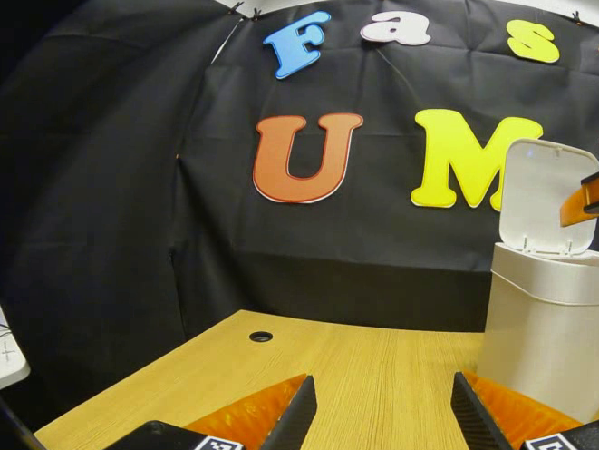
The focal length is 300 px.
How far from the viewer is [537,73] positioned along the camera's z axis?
0.51 meters

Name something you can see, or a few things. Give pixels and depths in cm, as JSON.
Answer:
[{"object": "light wood-grain desktop", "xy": [374, 398], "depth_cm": 32.4}, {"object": "white garbage bin", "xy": [564, 327], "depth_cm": 16.3}]

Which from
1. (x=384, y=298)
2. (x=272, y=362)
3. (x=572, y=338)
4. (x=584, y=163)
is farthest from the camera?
(x=384, y=298)

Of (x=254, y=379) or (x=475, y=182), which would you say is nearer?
(x=254, y=379)

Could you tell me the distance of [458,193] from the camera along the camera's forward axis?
580 mm

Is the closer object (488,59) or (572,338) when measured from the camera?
(572,338)

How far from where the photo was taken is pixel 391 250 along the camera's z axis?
0.61m

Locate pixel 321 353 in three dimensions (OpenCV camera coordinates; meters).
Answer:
(0.028, 0.263, 0.482)

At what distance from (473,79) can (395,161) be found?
357 millimetres

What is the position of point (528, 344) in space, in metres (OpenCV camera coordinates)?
(0.214, 0.129, 0.190)

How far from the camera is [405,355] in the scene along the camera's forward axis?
1.491 feet

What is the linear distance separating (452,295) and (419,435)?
0.40 meters

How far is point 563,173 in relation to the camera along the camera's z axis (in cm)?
28.4

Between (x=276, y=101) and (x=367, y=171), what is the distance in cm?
36.8

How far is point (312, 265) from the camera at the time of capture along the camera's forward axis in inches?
26.20

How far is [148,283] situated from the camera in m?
0.68

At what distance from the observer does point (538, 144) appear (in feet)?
0.97

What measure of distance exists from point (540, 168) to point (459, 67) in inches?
20.02
